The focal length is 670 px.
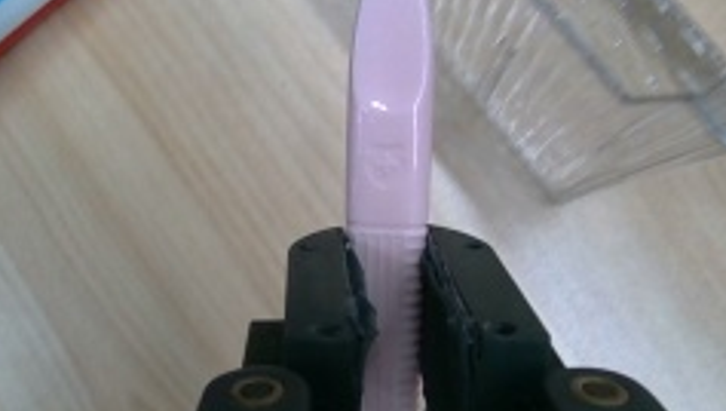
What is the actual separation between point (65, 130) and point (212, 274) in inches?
2.97

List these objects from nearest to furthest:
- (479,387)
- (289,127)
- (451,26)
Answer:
1. (479,387)
2. (451,26)
3. (289,127)

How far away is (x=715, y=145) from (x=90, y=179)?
19.4 cm

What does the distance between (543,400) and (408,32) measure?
47 mm

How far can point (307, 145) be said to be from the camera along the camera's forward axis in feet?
0.78

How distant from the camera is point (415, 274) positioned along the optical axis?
92mm

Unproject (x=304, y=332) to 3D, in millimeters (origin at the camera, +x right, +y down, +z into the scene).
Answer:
(-7, 15, 75)

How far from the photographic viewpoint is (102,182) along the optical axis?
0.23 metres

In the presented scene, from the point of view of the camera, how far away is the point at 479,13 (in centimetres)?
18.5

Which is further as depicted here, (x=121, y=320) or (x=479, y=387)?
(x=121, y=320)

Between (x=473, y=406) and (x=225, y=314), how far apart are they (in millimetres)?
164

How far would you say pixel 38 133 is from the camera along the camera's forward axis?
0.24 meters

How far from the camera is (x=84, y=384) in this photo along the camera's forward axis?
0.22 meters

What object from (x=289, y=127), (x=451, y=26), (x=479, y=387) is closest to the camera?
(x=479, y=387)

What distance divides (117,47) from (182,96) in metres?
0.03

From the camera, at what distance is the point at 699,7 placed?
0.25 m

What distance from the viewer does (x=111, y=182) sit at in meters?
0.23

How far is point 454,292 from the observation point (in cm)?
8.4

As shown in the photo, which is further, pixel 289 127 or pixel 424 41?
pixel 289 127

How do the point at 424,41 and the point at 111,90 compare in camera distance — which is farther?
the point at 111,90

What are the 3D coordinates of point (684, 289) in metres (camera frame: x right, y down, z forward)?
(0.109, 0.029, 0.231)

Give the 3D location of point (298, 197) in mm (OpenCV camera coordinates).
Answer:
(-23, -2, 234)

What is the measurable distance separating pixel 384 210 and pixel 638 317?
0.17m
